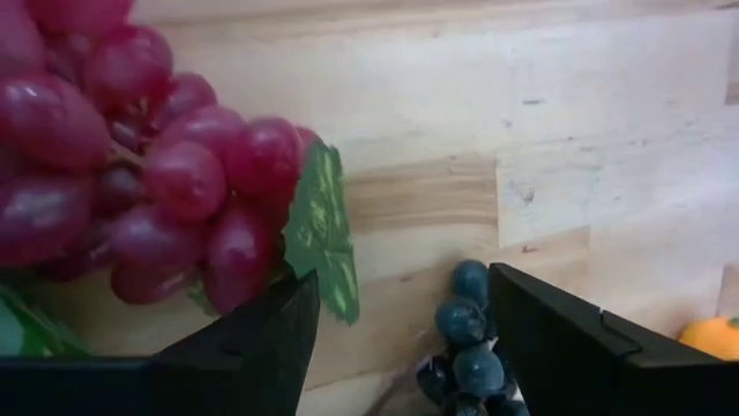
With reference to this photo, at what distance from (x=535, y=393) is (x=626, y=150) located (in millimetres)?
137

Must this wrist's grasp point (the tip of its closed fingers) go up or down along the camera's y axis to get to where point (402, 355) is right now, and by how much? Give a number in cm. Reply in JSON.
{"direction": "down", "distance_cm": 4.4}

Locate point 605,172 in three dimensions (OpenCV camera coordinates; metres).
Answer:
(0.107, -0.018, 0.170)

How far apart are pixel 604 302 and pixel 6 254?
0.746 ft

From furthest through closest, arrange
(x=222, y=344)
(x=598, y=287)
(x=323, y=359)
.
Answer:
(x=598, y=287)
(x=323, y=359)
(x=222, y=344)

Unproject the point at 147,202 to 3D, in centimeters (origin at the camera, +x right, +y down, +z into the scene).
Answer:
(-5.3, -0.2, 8.7)

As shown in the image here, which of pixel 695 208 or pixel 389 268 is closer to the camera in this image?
pixel 389 268

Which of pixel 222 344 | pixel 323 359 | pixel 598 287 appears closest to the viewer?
pixel 222 344

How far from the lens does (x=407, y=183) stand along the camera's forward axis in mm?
145

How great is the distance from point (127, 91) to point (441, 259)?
0.398 feet

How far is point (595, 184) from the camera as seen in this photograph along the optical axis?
0.558 feet

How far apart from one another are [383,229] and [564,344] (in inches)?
3.30

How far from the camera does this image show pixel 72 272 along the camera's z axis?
91mm

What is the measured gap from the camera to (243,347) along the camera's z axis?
0.197 ft

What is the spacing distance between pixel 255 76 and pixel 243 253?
63mm

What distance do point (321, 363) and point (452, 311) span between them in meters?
0.06

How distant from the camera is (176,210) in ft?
0.27

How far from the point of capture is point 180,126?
0.09 meters

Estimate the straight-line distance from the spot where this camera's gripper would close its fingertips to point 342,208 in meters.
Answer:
0.03

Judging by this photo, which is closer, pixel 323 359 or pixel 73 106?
pixel 73 106

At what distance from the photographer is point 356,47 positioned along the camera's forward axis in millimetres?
128

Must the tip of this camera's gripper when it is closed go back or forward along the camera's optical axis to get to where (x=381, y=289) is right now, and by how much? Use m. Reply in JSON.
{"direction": "forward", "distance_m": 0.043}

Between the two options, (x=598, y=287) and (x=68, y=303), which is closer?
(x=68, y=303)

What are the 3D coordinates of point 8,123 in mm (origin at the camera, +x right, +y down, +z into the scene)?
(-70, -17, 72)

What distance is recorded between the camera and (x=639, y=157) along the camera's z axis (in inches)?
6.84

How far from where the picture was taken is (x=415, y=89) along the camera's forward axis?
13.7 cm

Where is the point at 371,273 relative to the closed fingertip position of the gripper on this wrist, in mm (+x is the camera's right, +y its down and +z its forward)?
(-11, 6, 40)
